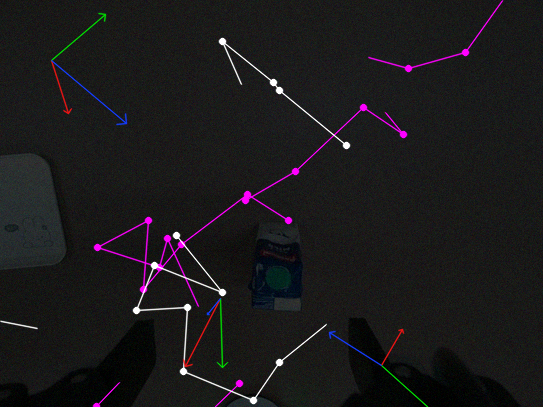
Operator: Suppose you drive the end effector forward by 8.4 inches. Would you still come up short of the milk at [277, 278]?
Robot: Yes.
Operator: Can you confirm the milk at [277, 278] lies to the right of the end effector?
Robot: Yes.
